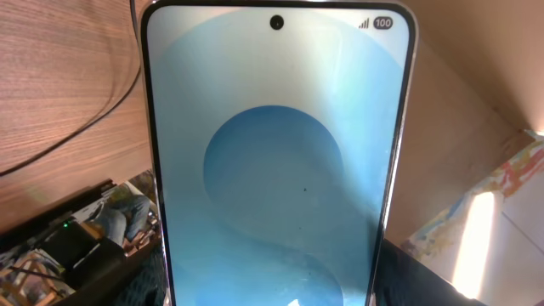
[request] what depth is the spot at pixel (27,185) at
Measure in m.
[reply] The camera sees the spot at pixel (27,185) at a depth of 0.356 m.
[request] Can you tell me whether the spot at pixel (70,164) or the spot at pixel (397,291) is closer to the camera?
[reply] Looking at the spot at pixel (70,164) and the spot at pixel (397,291), what sits nearer the lens is the spot at pixel (397,291).
[request] I want to know how far the spot at pixel (45,76) is from the camera. Measure in m.
[reply] The depth of the spot at pixel (45,76) is 0.250 m.
[request] Of the spot at pixel (354,138) and the spot at pixel (36,226), which lies nearer to the camera?
[reply] The spot at pixel (354,138) and the spot at pixel (36,226) differ in depth, and the closer of them is the spot at pixel (354,138).
